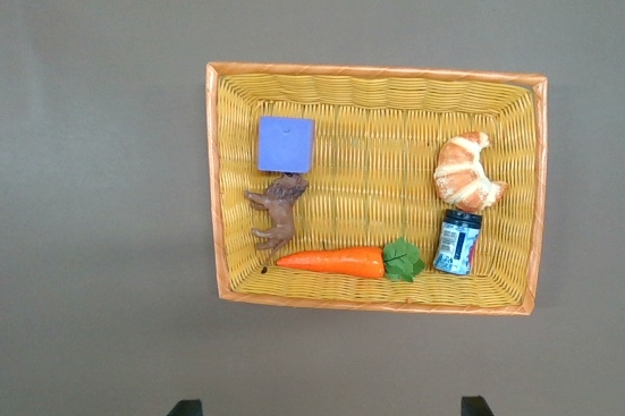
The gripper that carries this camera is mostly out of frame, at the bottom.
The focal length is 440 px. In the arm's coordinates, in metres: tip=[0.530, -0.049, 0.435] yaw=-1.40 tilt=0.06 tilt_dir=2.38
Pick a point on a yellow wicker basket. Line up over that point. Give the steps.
Yellow wicker basket: at (372, 73)
Where the gripper would land: (367, 240)
Error right in the image ~ 0.010 m
Error up in the image ~ 0.200 m
Image right, in the arm's axes = (cos(yaw), sin(yaw)) = (cos(-1.40), sin(-1.40)) = (0.170, -0.985)
Image up, in the arm's axes = (-sin(yaw), cos(yaw)) = (0.985, 0.170)
Move = error right * image right + error up * image up = 0.010 * (0.170, -0.985) + 0.200 * (0.985, 0.170) = (0.199, 0.024) m
Goal = tip + move = (0.530, -0.049) + (0.199, 0.024) = (0.729, -0.025) m
Distance to move = sqrt(0.199**2 + 0.024**2) = 0.200 m
Lined up before the move (within 0.02 m)? 0.200 >= 0.02, so no
